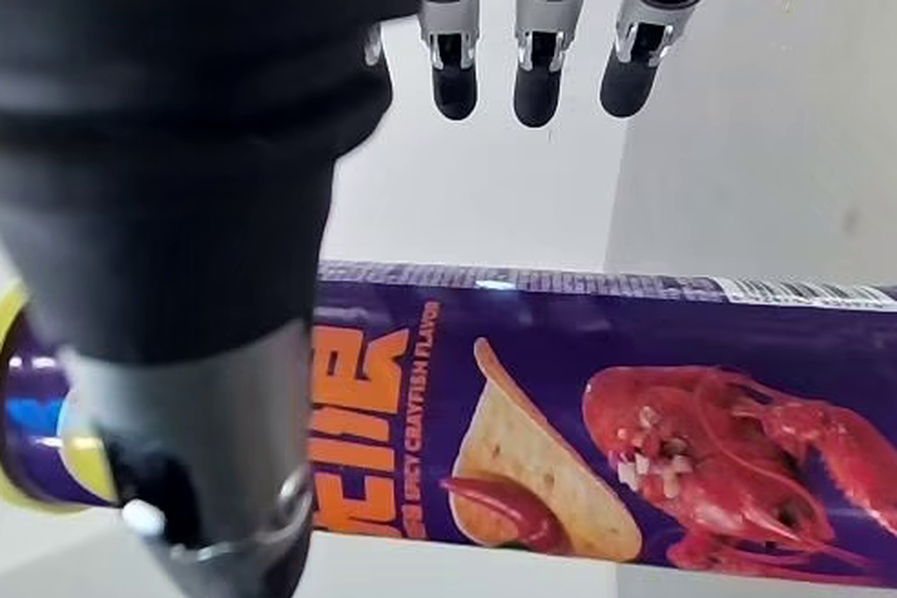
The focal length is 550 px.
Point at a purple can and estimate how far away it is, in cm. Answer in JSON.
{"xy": [806, 431], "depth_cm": 9.6}
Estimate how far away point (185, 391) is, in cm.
6.1
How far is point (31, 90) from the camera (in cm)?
4.5
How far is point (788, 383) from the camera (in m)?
0.10
